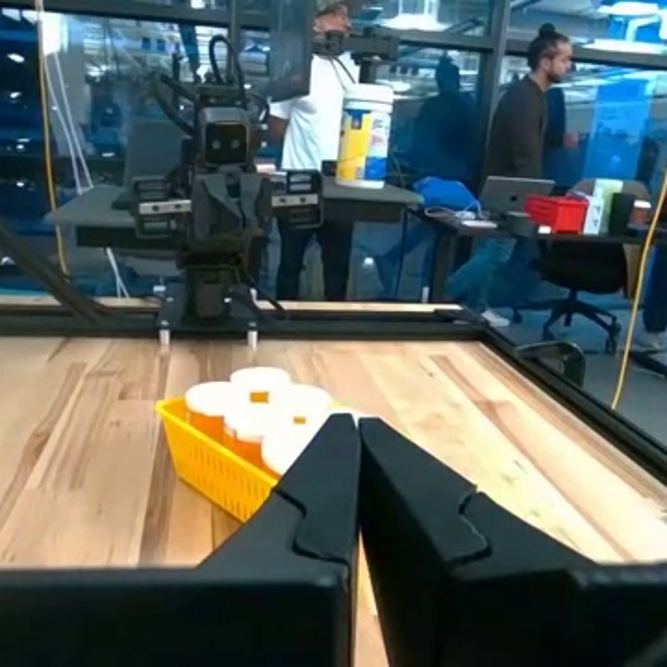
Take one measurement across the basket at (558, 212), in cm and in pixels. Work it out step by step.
Real size ≈ 23.8 cm
Edges: (528, 213), (584, 215)
Size in pixels = √((584 - 528)² + (215 - 213)²) = 56 px
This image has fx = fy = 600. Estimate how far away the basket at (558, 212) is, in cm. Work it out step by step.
Distance from the camera = focal length · real size / size in pixels = 600 · 23.8 / 56 = 255.0 cm
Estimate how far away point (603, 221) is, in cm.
273.4
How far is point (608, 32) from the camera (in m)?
3.31
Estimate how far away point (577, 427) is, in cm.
57.9
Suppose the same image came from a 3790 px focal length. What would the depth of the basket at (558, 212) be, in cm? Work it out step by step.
Distance from the camera = focal length · real size / size in pixels = 3790 · 23.8 / 56 = 1610.8 cm
